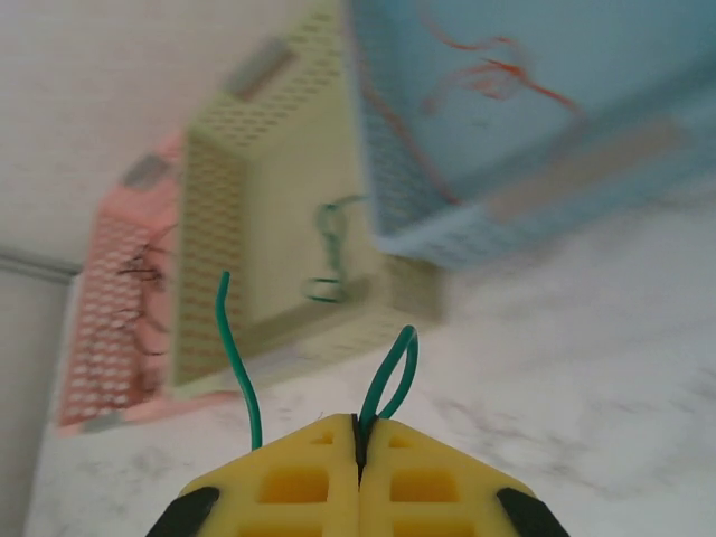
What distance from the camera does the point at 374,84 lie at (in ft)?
1.046

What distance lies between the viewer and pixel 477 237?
244mm

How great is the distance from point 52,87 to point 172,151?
0.133 meters

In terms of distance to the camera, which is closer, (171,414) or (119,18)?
(119,18)

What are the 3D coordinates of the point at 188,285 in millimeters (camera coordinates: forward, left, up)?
(385, 148, -12)

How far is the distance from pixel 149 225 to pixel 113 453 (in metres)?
0.293

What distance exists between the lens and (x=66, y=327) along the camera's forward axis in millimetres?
747

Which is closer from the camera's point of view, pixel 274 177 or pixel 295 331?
pixel 295 331

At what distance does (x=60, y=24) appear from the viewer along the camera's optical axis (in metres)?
0.399

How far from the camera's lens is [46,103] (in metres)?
0.476

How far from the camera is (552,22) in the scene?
0.305 metres

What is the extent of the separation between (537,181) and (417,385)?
0.162 m

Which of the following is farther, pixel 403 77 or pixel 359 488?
pixel 403 77

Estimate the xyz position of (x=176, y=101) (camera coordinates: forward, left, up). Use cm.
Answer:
(49.5, 20.5, 19.3)

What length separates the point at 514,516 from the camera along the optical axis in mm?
57

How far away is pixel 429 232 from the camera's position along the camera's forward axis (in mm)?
224

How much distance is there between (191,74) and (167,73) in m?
0.025

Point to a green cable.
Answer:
(392, 375)
